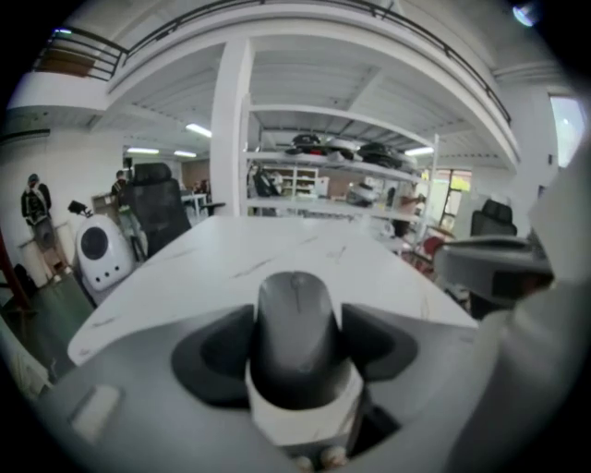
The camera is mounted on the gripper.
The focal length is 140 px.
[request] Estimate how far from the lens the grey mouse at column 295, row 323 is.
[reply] Approximately 3.0 inches
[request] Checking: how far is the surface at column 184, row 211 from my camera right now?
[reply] Approximately 40.2 inches
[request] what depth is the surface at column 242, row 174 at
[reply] Approximately 42.7 inches
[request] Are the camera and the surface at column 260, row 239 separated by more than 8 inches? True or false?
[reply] True
